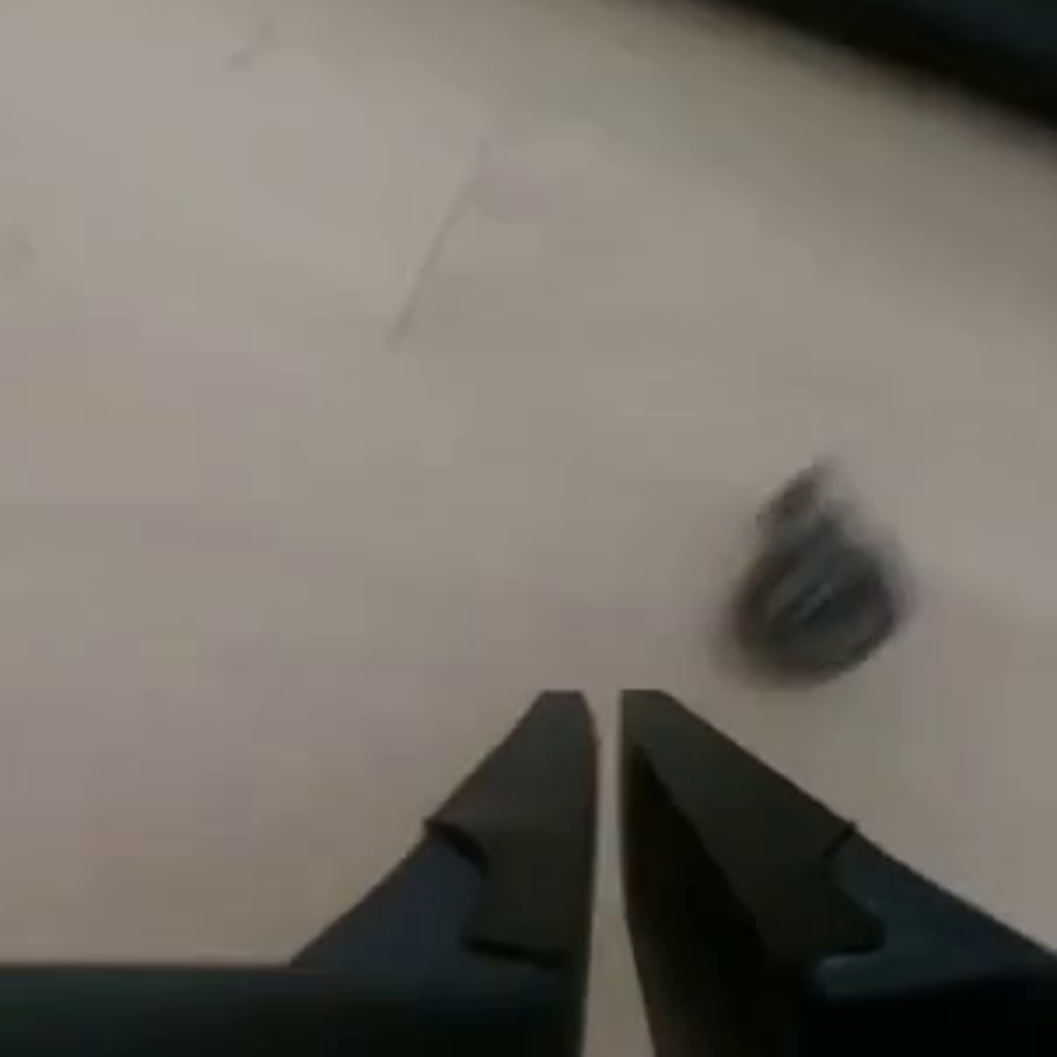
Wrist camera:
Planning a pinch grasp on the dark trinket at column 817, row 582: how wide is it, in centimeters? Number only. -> 2.4
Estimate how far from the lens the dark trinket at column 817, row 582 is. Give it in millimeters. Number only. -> 152
